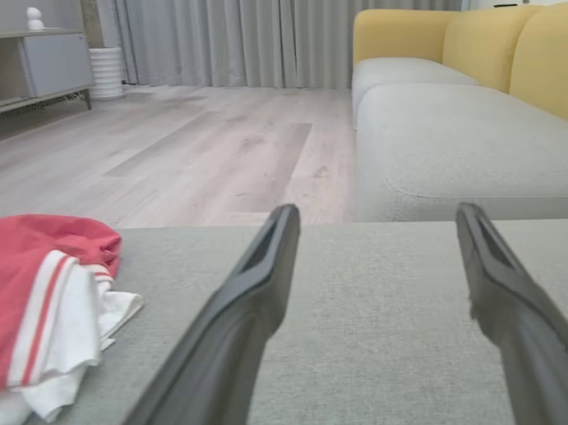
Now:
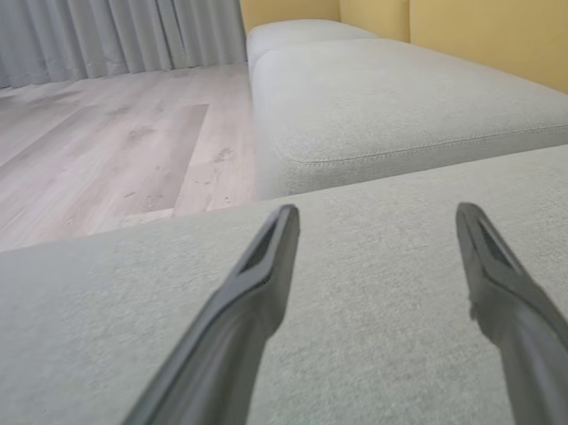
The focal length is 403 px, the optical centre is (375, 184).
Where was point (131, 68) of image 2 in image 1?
[249, 82]
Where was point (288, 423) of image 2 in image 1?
[420, 372]
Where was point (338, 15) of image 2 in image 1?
[440, 57]
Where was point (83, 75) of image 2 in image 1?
[209, 83]
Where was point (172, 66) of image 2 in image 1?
[283, 85]
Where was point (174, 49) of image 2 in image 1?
[288, 70]
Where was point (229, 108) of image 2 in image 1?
[329, 130]
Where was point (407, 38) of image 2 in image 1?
[506, 89]
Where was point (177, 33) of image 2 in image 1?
[293, 56]
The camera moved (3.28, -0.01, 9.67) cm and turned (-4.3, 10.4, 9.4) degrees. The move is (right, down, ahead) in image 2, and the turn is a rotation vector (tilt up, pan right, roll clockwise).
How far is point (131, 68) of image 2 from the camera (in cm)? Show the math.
Same point in image 1: (249, 82)
Lens distortion: small
Corrected for the turn = (249, 82) rotated by (4.3, -10.4, -9.4) degrees = (139, 70)
Parallax in x = 139 - 131 = 8 px, too small to triangulate
Depth by eye ≈ 318.4 cm
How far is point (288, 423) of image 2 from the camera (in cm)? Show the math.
Same point in image 1: (420, 372)
Lens distortion: small
Corrected for the turn = (420, 372) rotated by (4.3, -10.4, -9.4) degrees = (373, 331)
Parallax in y = 331 - 423 = -92 px
Pixels from centre = 331 - 184 = 147 px
Depth = (focal length · move down - pixels from centre · move ahead) / parallax = (403 · (-0.01) - 147 · 9.67) / (-92) = (-4.03 - 1421.49) / (-92) = -1425.52 / (-92) = 15.5 cm
